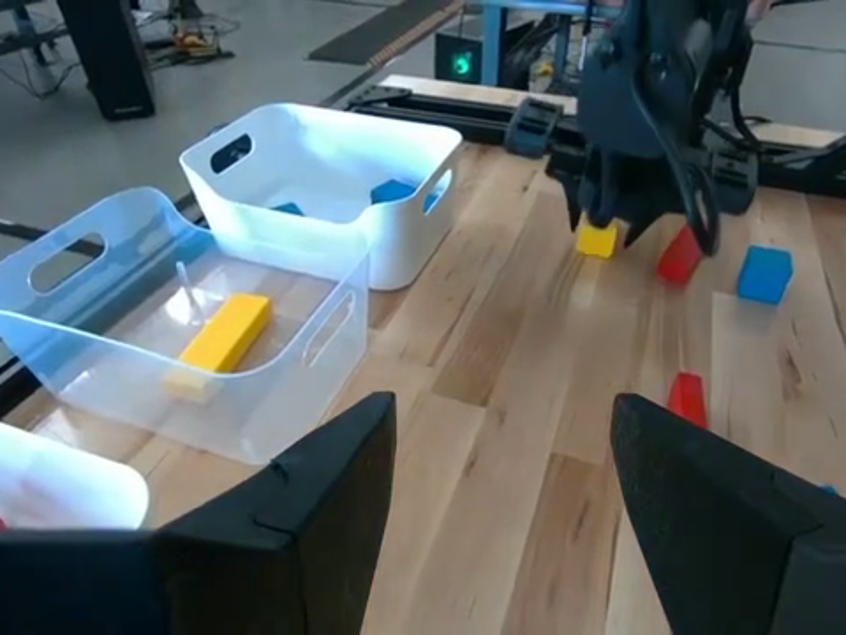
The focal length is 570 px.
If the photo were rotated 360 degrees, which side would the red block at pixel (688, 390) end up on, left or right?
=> Right.
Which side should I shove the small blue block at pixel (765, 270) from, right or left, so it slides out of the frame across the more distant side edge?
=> Right.
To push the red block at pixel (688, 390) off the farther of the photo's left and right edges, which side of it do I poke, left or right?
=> Right.
